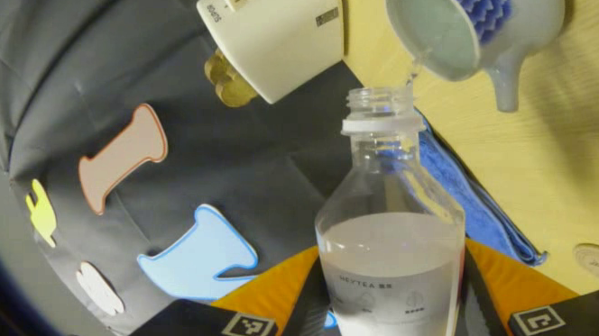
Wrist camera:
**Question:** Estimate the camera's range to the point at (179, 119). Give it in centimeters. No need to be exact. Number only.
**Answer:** 58

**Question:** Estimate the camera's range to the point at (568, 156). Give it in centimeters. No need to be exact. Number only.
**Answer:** 16

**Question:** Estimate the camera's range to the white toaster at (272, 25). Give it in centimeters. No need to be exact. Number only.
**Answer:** 28

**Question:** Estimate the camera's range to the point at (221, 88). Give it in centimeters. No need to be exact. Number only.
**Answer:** 39

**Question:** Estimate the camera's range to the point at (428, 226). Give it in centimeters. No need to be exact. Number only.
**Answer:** 10

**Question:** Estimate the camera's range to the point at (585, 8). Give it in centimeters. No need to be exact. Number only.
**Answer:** 7

